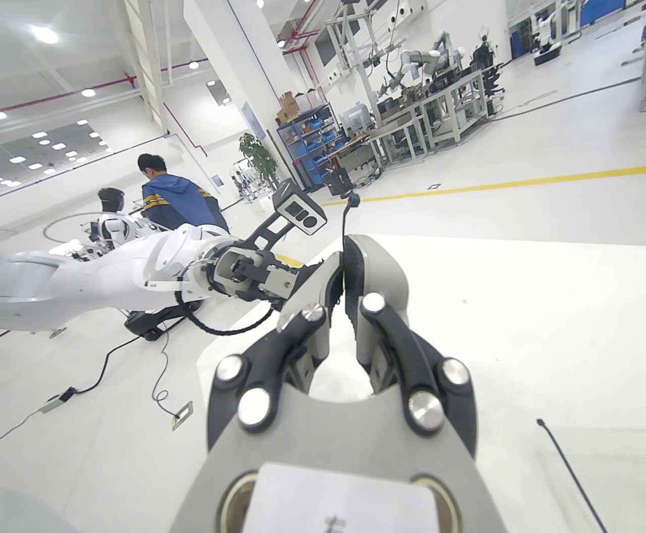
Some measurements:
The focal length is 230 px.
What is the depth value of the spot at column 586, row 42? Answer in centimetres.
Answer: 436.7 cm
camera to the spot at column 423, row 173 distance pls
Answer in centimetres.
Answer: 304.3 cm
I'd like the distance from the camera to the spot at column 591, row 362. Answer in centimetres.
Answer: 24.6 cm
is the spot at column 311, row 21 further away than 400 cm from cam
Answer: yes
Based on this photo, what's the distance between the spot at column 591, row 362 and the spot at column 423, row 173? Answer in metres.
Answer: 3.136 m
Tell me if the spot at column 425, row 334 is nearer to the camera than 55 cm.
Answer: yes
